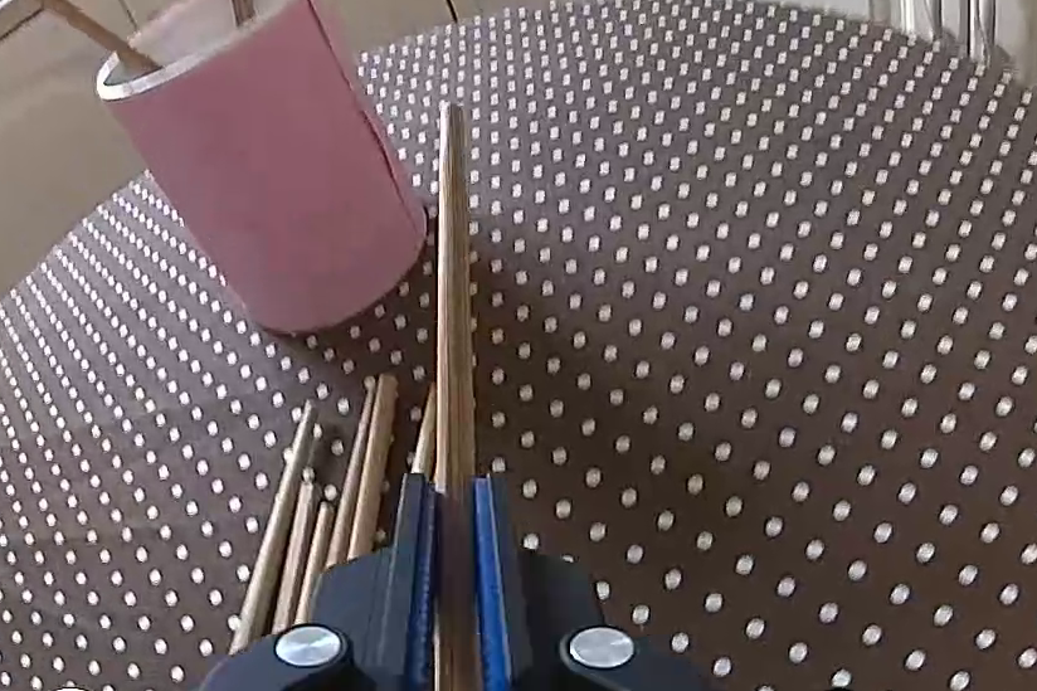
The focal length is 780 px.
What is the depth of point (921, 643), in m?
0.137
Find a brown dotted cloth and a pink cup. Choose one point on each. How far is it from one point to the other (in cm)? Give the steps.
Brown dotted cloth: pixel (872, 382), depth ≈ 18.9 cm
Pink cup: pixel (257, 131), depth ≈ 23.1 cm
Offset across the image ≈ 19.0 cm
Depth offset = 23.1 - 18.9 = 4.2 cm
Total distance = √(offset across the image² + depth offset²) = √(19.0² + 4.2²) = 19.5 cm
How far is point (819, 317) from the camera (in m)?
0.210
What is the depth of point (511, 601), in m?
0.088
